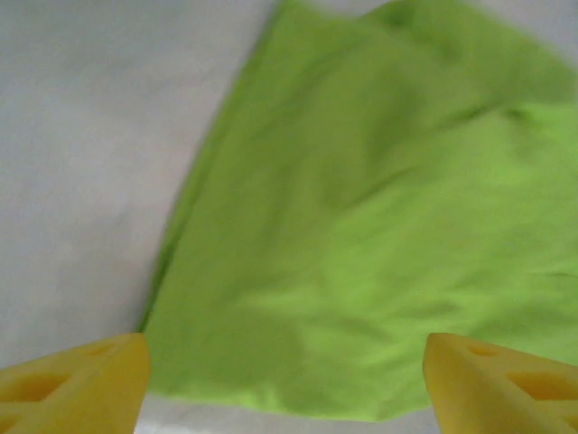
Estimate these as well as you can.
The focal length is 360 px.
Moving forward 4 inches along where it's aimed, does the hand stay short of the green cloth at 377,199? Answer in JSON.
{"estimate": true}
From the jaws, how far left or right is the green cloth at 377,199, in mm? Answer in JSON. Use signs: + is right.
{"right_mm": 64}
